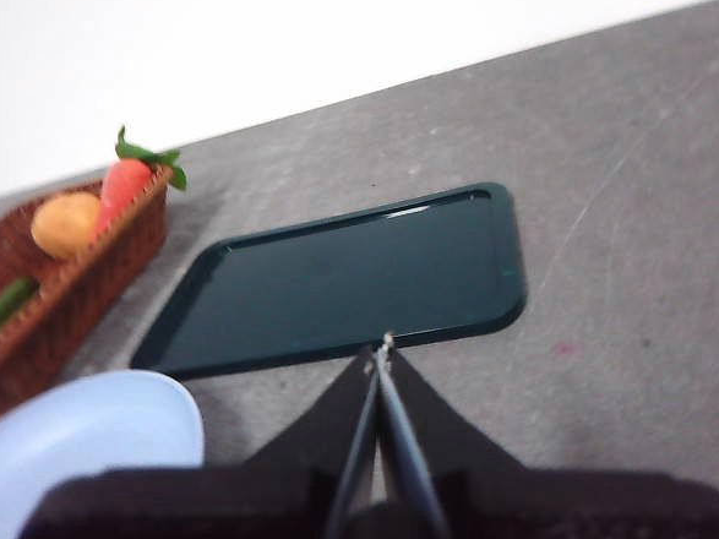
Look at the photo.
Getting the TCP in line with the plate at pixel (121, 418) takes 6.0 inches left and 5.4 inches down.
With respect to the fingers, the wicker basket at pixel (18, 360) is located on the left.
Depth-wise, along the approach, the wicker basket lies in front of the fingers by 8.0 inches.
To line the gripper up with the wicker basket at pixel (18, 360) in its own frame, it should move 9.1 inches left and 4.8 inches down.
